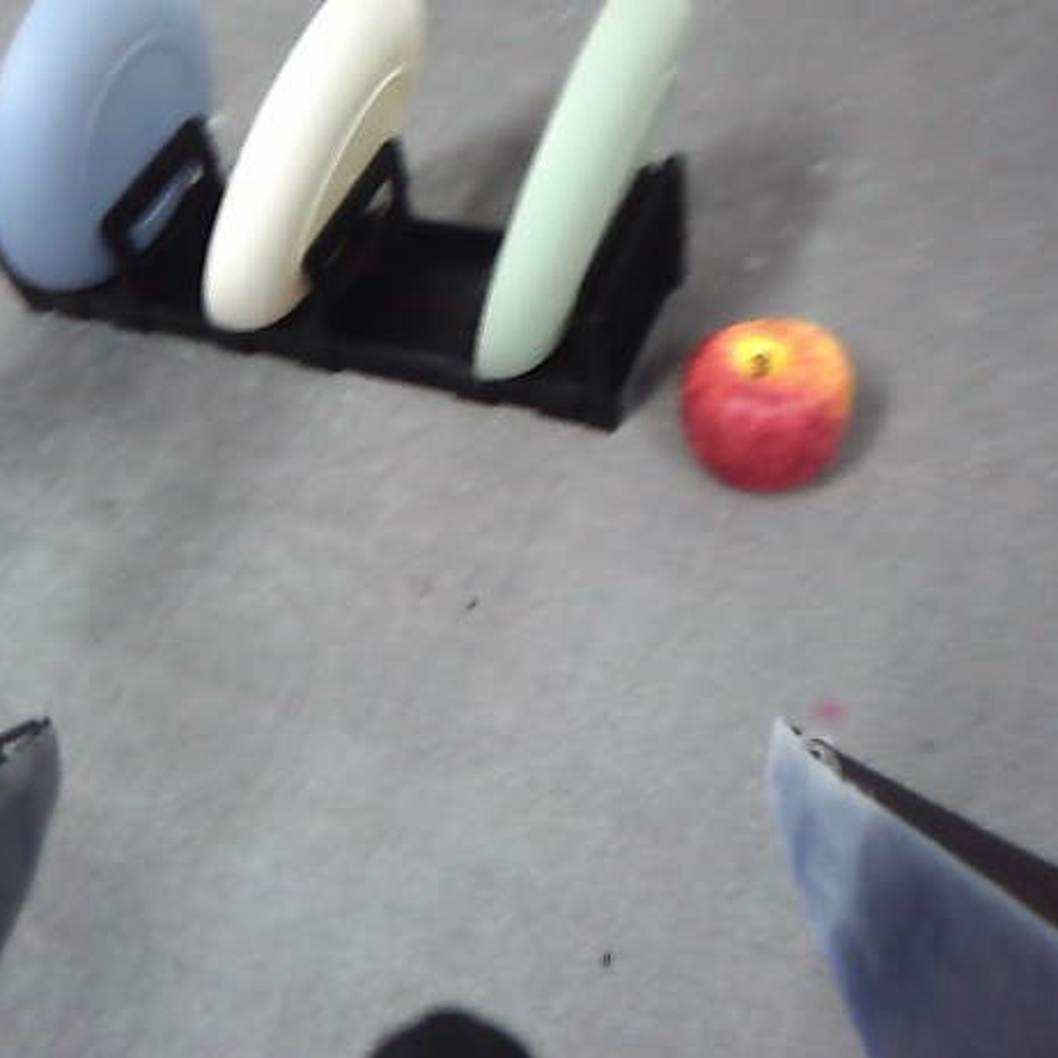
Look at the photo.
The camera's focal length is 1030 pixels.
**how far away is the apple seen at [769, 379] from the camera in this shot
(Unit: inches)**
Estimated at 17.1 in.

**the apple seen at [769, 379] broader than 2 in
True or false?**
True.

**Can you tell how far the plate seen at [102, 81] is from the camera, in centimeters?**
Looks like 50.8 cm.

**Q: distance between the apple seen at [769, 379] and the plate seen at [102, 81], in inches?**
It's about 13.8 in.

